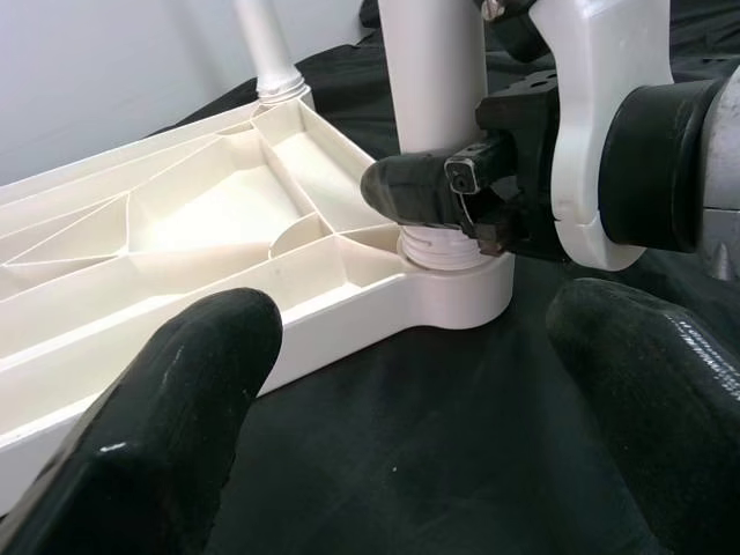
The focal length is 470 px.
Query: What depth would a depth sensor at the camera report for the spot at pixel column 641, row 28? Use centimeters.
Result: 12.6
Query: Of the two, the spot at pixel column 172, row 97 and the spot at pixel column 474, row 123, which is closest to the camera?
Result: spot at pixel column 474, row 123
Query: Does the gap between the lens and the spot at pixel column 393, row 47 exceed 40 centimeters?
Result: No.
Query: How far does the spot at pixel column 315, row 370 lie from the point of view of this shot? Use centimeters.
Result: 21.6
